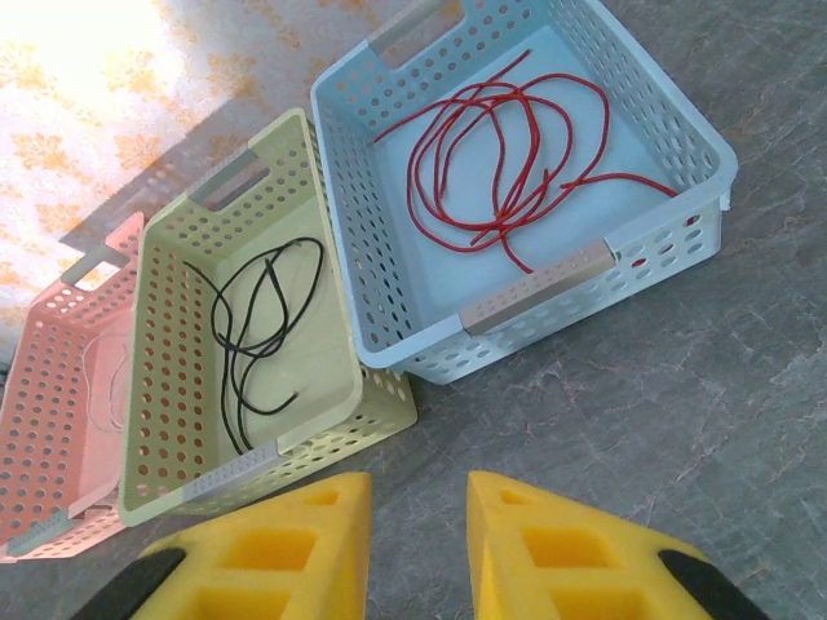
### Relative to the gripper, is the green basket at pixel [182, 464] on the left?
Yes.

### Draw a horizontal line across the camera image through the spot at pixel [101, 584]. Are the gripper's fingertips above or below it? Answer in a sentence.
The gripper's fingertips appear above the spot at pixel [101, 584] in the camera image.

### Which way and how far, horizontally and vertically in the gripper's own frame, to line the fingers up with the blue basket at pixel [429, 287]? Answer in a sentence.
Shift 0.8 cm to the right and 8.3 cm down.

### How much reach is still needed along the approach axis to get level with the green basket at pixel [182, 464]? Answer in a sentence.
I'd say 23.2 cm.

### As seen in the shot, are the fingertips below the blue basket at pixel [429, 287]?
Yes.

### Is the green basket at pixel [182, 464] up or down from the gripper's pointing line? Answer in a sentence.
Shift down.

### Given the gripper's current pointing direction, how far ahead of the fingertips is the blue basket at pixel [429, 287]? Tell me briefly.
About 28.3 cm, forward only.

